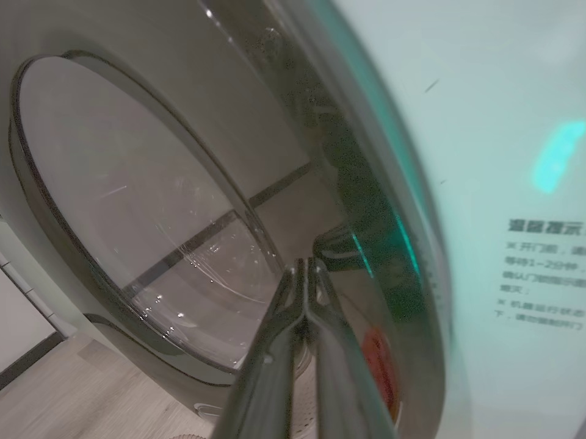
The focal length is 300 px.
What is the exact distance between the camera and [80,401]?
73.6cm

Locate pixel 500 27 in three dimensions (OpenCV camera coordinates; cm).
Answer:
(6.0, -5.5, 8.5)

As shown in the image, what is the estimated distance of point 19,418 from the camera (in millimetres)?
726

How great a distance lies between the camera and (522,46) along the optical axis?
0.083 meters

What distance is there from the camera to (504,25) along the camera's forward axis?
8.5 cm

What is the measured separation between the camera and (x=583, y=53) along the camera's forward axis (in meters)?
0.081

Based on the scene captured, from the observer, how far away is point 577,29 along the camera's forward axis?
80 mm

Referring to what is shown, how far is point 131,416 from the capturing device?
662mm

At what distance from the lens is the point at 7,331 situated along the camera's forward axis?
901mm

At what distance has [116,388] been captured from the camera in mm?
748

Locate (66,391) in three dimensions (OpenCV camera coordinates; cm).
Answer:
(-61.6, 46.6, 77.6)
